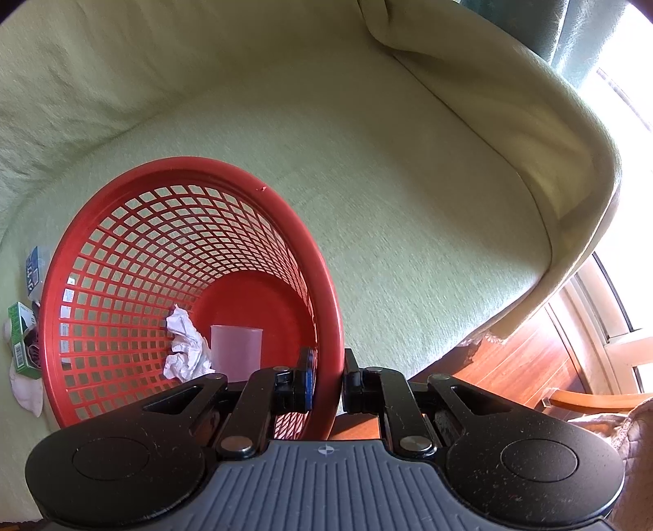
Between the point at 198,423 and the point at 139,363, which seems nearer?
the point at 198,423

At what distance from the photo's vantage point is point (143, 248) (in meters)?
0.18

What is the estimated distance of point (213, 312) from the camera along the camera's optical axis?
0.898ft

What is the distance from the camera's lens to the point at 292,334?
0.27m

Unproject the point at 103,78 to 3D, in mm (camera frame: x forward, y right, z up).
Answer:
(297, -343, 319)

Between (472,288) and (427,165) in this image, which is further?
(427,165)

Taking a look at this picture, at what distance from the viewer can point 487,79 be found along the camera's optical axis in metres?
0.33

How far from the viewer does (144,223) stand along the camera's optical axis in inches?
6.42

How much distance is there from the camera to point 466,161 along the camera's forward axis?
1.280 feet

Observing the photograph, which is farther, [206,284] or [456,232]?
[456,232]

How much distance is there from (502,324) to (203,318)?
19.97 inches

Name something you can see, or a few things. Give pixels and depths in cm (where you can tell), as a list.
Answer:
- red mesh basket (196,286)
- sofa (408,184): 37.4 cm
- translucent plastic cup (236,351): 25.9 cm
- crumpled white paper (183,347): 24.4 cm

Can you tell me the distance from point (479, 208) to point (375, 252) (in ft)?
0.55

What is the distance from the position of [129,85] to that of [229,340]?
0.45 metres

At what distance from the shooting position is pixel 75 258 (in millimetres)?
141

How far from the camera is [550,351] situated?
0.69 meters

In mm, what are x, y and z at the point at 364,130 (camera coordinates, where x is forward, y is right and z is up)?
(404, 58, 223)

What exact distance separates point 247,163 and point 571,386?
1.00 metres
